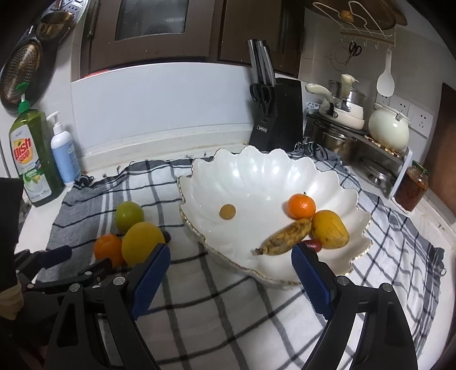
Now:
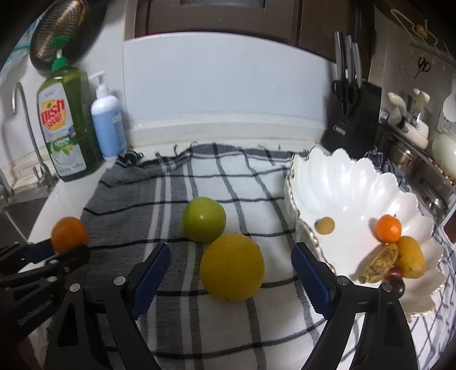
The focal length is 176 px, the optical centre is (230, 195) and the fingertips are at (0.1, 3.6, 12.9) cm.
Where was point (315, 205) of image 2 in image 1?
[223, 197]
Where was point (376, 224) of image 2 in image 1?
[287, 204]
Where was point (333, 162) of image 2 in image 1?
[241, 158]
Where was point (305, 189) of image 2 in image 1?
[212, 185]
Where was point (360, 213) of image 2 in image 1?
[273, 197]
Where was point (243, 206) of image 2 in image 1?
[164, 206]
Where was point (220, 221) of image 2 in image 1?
[138, 218]
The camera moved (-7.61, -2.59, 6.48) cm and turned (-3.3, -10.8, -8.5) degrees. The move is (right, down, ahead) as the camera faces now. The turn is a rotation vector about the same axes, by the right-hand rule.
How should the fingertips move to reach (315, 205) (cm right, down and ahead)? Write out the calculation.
Same point in image 1: (223, 197)
Lens distortion: too large to triangulate
Estimated depth ≈ 23.1 cm
Right of the camera ≈ 12.1 cm
Down from the camera ≈ 1.4 cm
From the fingertips = (right, down, depth) - fingertips = (12.1, 1.4, 23.1) - (0.1, 3.6, 12.9) = (12.0, -2.2, 10.2) cm
If I closed now, would that point be between the fingertips? no
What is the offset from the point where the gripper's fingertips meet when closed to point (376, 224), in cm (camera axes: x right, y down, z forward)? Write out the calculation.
Same point in image 1: (287, 204)
Lens distortion: too large to triangulate
Estimated depth ≈ 19.3 cm
Right of the camera ≈ 21.9 cm
Down from the camera ≈ 4.3 cm
From the fingertips = (right, down, depth) - fingertips = (21.9, 4.3, 19.3) - (0.1, 3.6, 12.9) = (21.8, 0.7, 6.4) cm
If I closed now, would that point be between the fingertips? no
